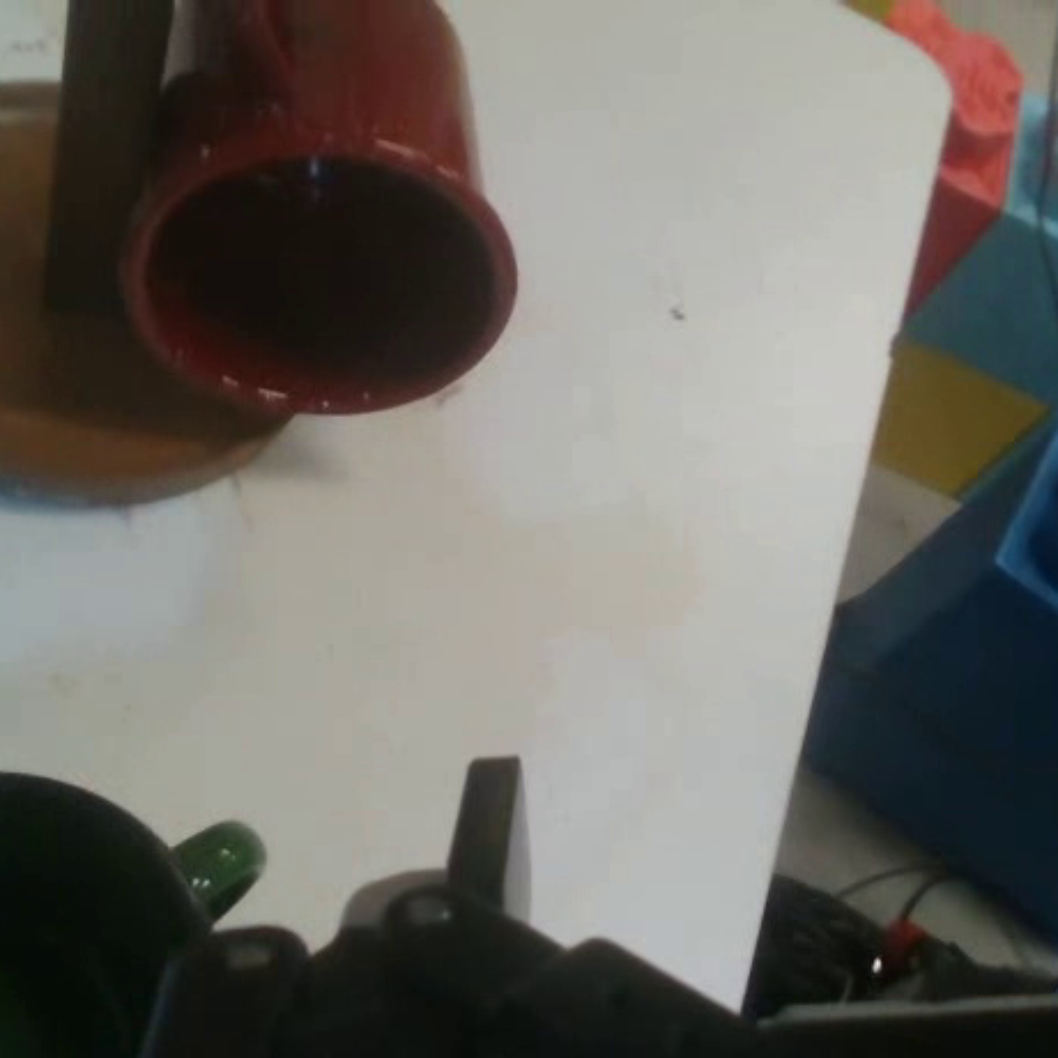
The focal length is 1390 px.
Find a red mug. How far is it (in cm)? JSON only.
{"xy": [320, 263], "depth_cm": 43.5}
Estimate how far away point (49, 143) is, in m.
0.444
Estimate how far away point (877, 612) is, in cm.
104.4
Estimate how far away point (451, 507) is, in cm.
44.2
